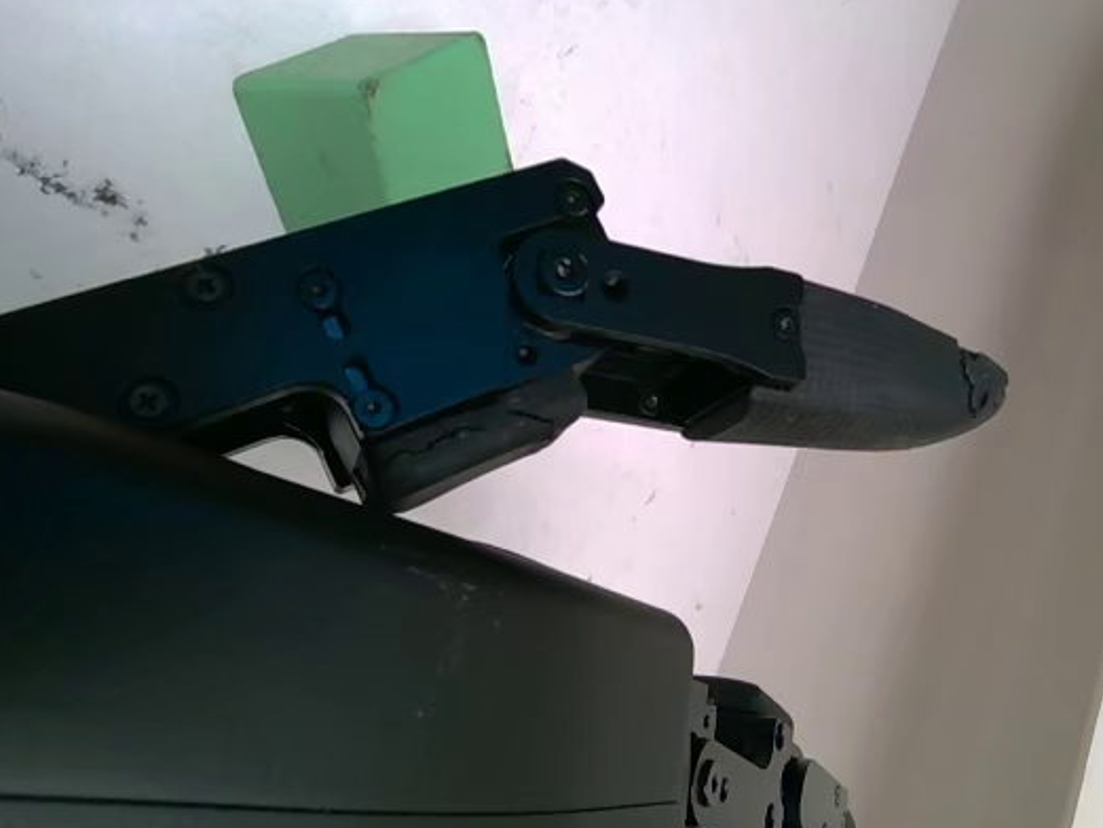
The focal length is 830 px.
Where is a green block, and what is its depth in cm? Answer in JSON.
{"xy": [362, 123], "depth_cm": 19.7}
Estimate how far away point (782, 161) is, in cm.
54.5
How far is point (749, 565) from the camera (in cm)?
66.8
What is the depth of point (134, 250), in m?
0.205
